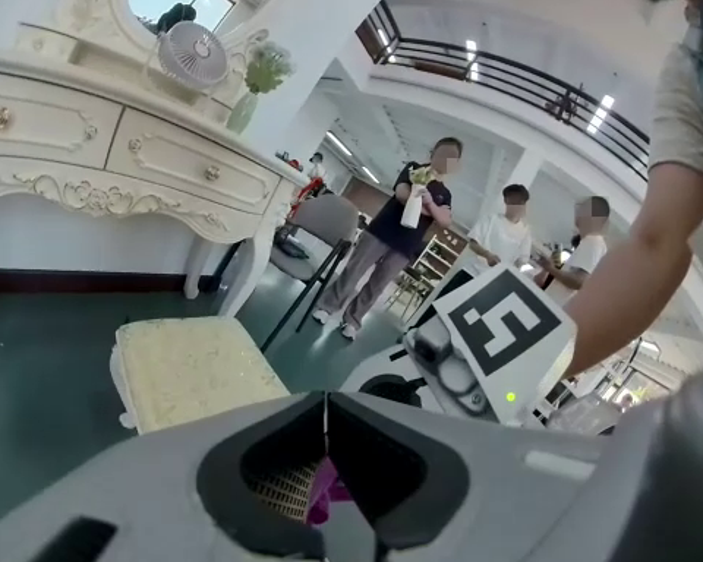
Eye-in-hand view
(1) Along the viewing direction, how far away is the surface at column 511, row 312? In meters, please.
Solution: approx. 0.119 meters
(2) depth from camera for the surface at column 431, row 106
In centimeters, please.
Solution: approx. 228.4 centimeters
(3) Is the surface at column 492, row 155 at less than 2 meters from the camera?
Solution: no
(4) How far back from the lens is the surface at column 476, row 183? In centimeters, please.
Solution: approx. 358.6 centimeters
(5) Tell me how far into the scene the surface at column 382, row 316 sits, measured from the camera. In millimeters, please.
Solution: approx. 2655 millimeters
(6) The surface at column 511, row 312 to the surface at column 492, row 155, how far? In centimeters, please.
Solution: approx. 354.6 centimeters
